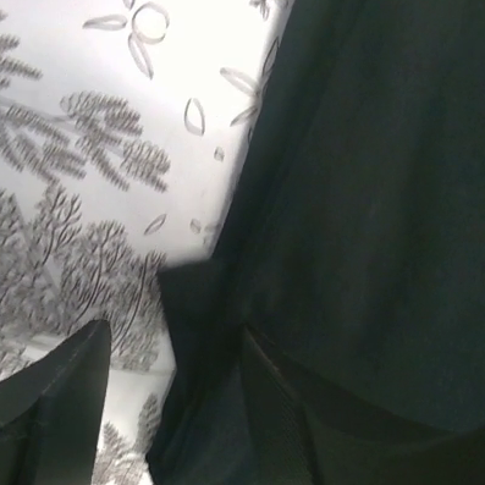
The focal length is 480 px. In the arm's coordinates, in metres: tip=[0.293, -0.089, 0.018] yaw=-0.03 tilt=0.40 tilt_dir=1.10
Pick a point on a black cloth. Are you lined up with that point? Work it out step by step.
Black cloth: pixel (397, 242)
Spot straight below the gripper: (168, 326)
Error right in the picture ≈ 0.067 m
Error up in the picture ≈ 0.028 m
Picture right, in the arm's axes = (cos(yaw), sin(yaw)) = (cos(-0.03), sin(-0.03)) = (1.000, -0.030)
Picture up, in the arm's axes = (-sin(yaw), cos(yaw)) = (0.030, 1.000)
Move = error right * picture right + error up * picture up = 0.067 * (1.000, -0.030) + 0.028 * (0.030, 1.000) = (0.068, 0.026) m
Goal = tip + move = (0.293, -0.089) + (0.068, 0.026) = (0.361, -0.063) m
Length of the move = sqrt(0.068^2 + 0.026^2) = 0.073 m
Lined up (within 0.02 m)? 0.073 >= 0.02, so no
